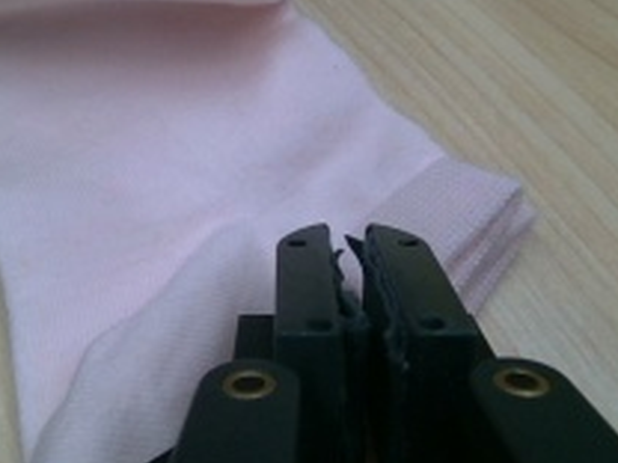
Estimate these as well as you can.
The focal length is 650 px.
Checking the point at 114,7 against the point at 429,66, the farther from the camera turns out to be the point at 429,66.
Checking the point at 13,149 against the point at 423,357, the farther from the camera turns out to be the point at 13,149.
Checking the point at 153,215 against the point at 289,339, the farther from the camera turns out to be the point at 153,215.
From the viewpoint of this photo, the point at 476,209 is 11.0 cm away.
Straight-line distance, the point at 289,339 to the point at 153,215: 5.1 cm.
